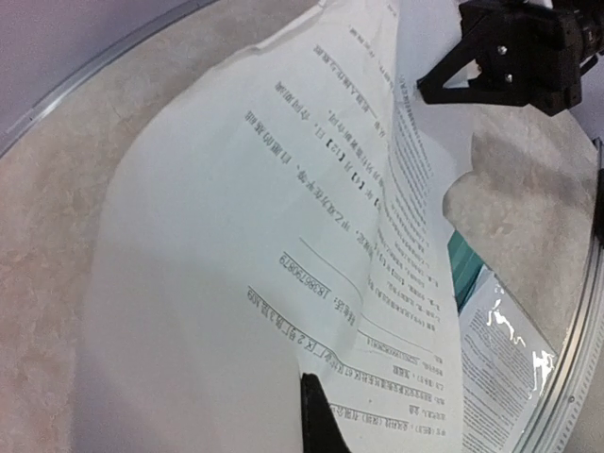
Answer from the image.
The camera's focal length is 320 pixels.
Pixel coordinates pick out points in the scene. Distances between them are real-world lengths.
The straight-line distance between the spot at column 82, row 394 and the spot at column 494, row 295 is 43.9 cm.
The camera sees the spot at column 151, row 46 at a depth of 32.2 cm.
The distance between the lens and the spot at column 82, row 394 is 21.1 cm.
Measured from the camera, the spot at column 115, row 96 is 29.5 cm away.
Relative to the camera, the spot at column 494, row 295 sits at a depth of 32.3 cm.
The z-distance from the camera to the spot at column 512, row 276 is 34.3 cm.
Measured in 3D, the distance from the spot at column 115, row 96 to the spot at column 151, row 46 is 8.3 cm.
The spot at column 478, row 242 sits 34.3 cm from the camera.
